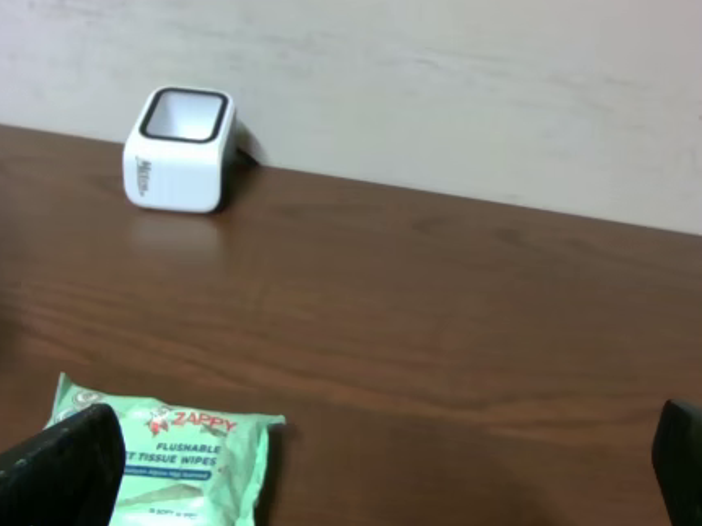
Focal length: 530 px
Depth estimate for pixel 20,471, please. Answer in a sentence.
Pixel 20,471 appears at a camera distance of 0.074 metres.
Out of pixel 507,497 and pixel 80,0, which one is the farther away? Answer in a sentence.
Between pixel 507,497 and pixel 80,0, the more distant from the lens is pixel 80,0.
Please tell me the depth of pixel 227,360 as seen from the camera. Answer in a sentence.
Pixel 227,360 lies at roughly 0.343 metres from the camera.
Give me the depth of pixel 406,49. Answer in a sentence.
The photo places pixel 406,49 at a depth of 0.537 metres.
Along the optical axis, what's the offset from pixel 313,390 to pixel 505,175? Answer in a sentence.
Subtracting the depth of pixel 313,390 from that of pixel 505,175 gives 0.259 metres.
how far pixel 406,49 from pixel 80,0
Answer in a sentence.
From pixel 406,49 to pixel 80,0 it is 0.346 metres.
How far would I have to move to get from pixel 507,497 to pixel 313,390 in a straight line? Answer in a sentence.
The distance of pixel 507,497 from pixel 313,390 is about 0.127 metres.
